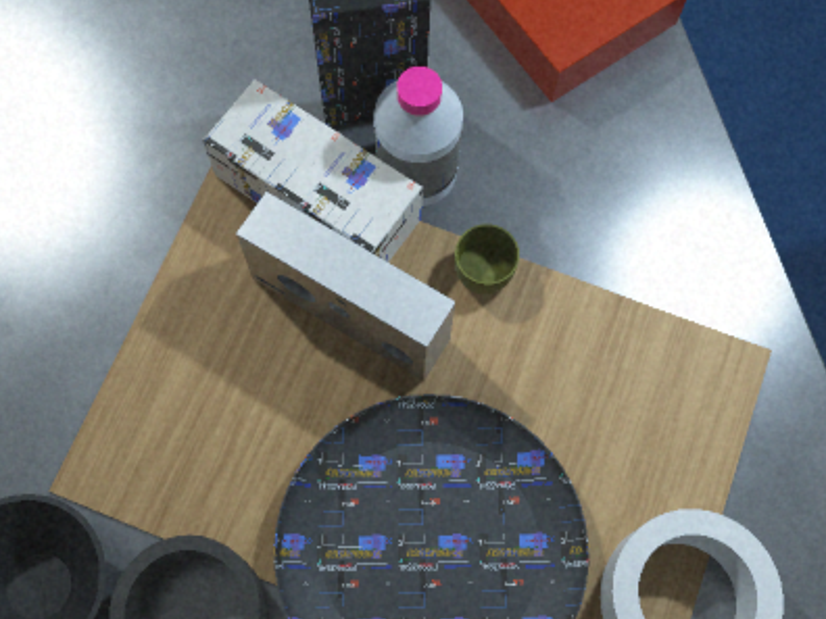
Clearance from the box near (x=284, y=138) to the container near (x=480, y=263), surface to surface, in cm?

around 3.8 centimetres

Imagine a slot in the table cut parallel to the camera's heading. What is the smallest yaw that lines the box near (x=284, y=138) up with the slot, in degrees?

around 57°

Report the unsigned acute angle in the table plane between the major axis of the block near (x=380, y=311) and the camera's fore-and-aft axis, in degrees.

around 60°

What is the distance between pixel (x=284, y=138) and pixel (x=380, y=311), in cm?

around 15.9 centimetres

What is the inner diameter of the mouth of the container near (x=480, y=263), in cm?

around 4.3 centimetres

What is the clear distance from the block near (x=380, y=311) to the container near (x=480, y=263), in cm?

around 3.8 centimetres

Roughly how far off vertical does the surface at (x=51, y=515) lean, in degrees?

around 35°

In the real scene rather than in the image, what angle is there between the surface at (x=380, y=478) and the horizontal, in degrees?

around 0°

